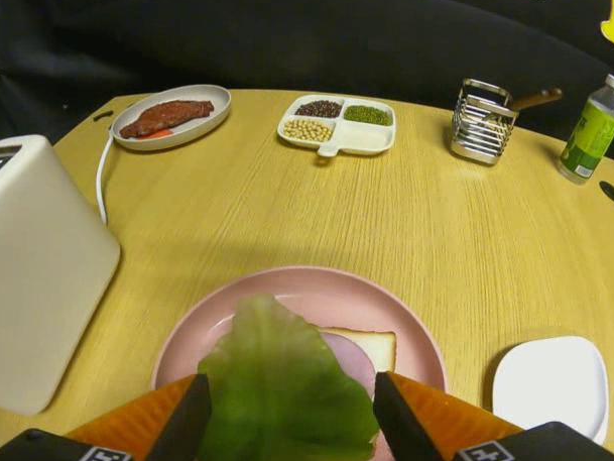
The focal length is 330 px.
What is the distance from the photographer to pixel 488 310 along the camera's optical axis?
0.25m

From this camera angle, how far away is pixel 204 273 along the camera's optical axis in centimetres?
27.9

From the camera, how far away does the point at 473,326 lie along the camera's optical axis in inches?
9.41

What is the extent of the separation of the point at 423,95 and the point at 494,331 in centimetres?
51.1

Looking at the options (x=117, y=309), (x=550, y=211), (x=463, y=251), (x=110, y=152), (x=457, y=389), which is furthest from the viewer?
(x=110, y=152)

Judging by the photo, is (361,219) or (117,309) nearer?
(117,309)

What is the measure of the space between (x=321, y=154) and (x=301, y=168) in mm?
31

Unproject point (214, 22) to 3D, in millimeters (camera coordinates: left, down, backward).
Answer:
(171, -460, -495)

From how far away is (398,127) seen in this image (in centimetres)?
46.5

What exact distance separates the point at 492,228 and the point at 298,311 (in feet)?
0.76

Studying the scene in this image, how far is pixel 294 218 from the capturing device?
0.33 meters

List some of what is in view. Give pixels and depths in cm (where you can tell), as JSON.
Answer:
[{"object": "metal rack", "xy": [482, 122], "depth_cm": 36.9}, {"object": "green lettuce leaf", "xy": [282, 404]}, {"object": "round wooden table", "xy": [449, 227], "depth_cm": 32.0}, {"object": "pink ham slice", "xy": [353, 358], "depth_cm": 19.8}, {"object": "white toaster", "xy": [10, 277]}, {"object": "green bottle", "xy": [591, 130]}]

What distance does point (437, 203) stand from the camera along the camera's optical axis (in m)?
0.35

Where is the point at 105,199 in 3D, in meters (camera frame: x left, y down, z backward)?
(0.254, -0.050, -0.362)

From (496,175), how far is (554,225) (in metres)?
0.11

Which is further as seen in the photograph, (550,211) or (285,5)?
(285,5)

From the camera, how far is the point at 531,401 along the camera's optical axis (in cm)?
17.7

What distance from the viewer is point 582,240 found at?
0.30m
